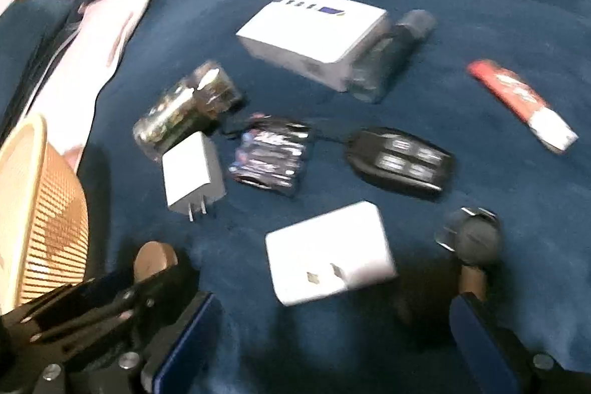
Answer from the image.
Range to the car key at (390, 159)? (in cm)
16.8 centimeters
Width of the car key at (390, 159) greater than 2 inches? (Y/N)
N
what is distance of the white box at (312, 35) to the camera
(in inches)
7.6 inches
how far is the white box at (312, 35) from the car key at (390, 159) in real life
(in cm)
11.2 centimeters
